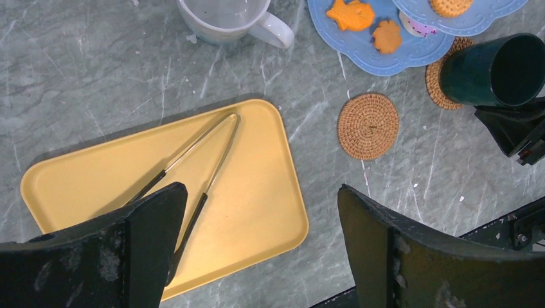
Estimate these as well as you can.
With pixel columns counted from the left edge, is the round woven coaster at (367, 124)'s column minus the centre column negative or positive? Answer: Positive.
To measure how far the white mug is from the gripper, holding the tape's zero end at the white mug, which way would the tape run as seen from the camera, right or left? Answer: Right.
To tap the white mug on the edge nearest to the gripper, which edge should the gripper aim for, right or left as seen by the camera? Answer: Right.
